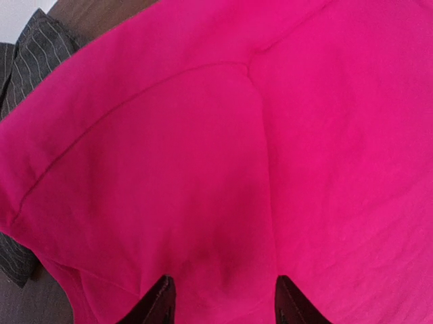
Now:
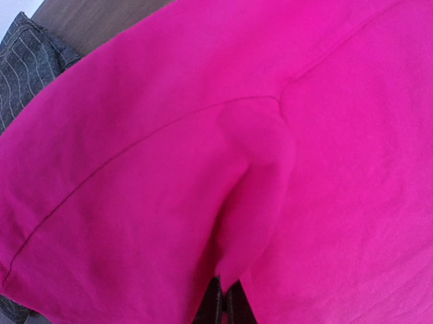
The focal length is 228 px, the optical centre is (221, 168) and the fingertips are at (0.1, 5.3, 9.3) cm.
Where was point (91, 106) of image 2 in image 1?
[100, 72]
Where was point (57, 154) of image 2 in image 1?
[71, 107]
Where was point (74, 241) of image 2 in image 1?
[77, 182]
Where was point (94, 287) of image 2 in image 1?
[90, 225]
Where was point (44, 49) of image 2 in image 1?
[61, 37]
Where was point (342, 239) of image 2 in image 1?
[306, 181]
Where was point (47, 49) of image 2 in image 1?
[63, 37]
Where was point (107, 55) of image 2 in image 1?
[114, 37]
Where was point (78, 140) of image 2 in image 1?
[87, 97]
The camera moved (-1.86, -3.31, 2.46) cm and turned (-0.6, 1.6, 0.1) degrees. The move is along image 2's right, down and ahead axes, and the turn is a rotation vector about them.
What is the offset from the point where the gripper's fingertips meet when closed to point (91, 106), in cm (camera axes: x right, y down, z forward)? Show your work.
In image 1: (100, 72)
Lens distortion: too large to triangulate
Depth ≈ 9.5 cm
Right of the camera ≈ -6.3 cm
Down from the camera ≈ -3.0 cm
Offset = (right, down, depth) - fingertips = (-6.3, -3.0, 9.5) - (0.1, 5.3, 9.3) = (-6.4, -8.3, 0.2) cm
Is that point where the fingertips would close? no
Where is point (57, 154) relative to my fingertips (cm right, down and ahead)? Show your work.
In image 1: (71, 107)
Lens distortion: too large to triangulate
Depth ≈ 9.3 cm
Right of the camera ≈ -8.1 cm
Down from the camera ≈ -0.7 cm
Offset = (right, down, depth) - fingertips = (-8.1, -0.7, 9.3) - (0.1, 5.3, 9.3) = (-8.2, -6.0, 0.0) cm
Is that point where the fingertips would close? no
